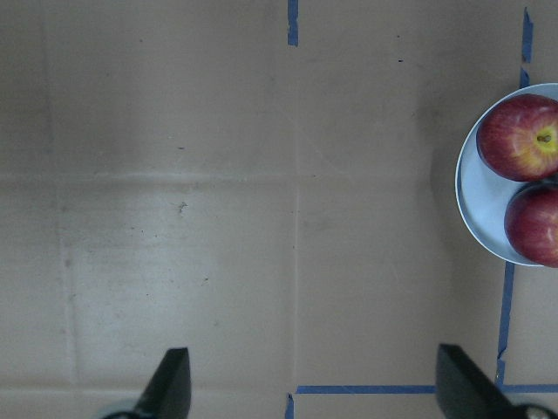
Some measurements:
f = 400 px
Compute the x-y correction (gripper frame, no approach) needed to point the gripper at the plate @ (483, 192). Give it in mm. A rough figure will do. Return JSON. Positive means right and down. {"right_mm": 194, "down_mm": -50}
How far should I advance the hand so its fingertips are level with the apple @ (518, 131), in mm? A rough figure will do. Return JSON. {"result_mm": 199}
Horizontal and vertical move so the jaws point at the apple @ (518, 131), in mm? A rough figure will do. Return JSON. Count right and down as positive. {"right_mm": 189, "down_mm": -106}
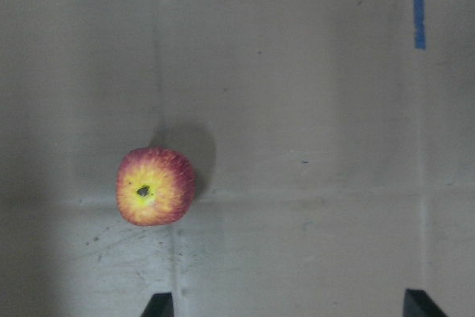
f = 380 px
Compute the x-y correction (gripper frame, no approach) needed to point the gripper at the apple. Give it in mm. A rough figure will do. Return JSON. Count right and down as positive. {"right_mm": -96, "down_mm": -34}
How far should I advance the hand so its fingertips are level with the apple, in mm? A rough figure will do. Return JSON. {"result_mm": 150}
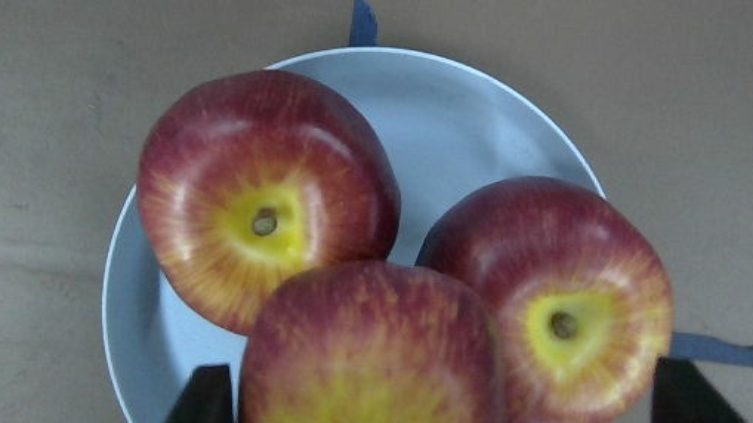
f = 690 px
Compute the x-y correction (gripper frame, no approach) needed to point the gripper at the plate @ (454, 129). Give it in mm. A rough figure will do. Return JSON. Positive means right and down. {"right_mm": 11, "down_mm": -50}
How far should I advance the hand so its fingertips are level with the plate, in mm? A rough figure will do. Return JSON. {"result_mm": 92}
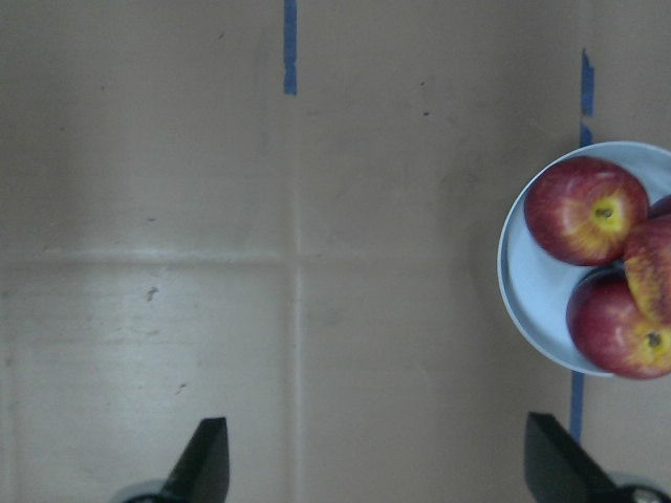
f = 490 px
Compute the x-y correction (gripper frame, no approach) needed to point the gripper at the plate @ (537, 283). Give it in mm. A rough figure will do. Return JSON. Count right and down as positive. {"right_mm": 144, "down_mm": -10}
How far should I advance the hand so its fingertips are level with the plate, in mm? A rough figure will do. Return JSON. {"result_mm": 229}
